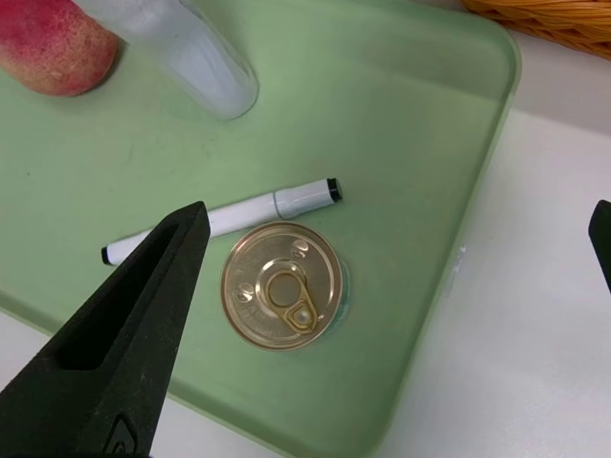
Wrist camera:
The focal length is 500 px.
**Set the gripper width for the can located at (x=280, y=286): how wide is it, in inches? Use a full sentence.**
In reality, the can located at (x=280, y=286) is 2.6 in wide.

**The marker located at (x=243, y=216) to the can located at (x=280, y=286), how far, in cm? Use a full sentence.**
The vector from the marker located at (x=243, y=216) to the can located at (x=280, y=286) has a length of 5.6 cm.

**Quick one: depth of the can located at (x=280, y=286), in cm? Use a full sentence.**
From the viewpoint of this photo, the can located at (x=280, y=286) is 25.9 cm away.

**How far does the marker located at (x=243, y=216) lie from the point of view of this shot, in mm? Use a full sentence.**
The marker located at (x=243, y=216) lies at roughly 290 mm from the camera.

